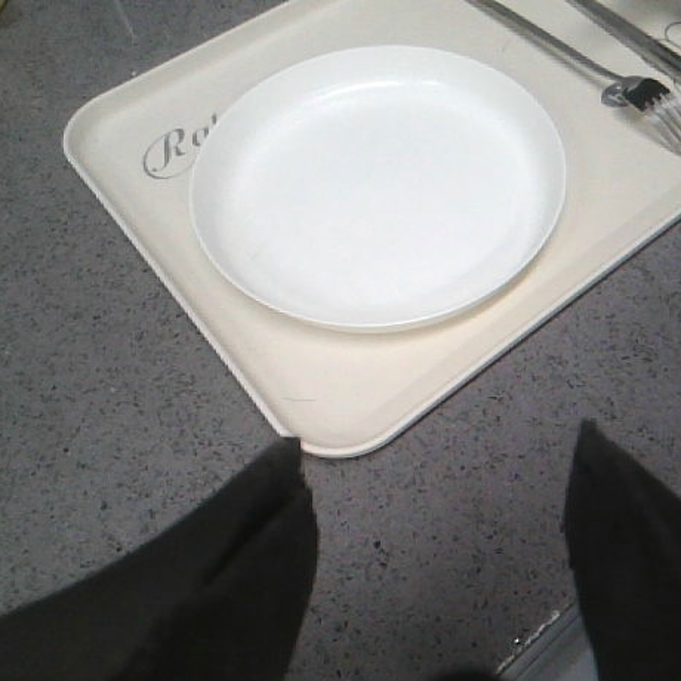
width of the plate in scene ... 7.2 in
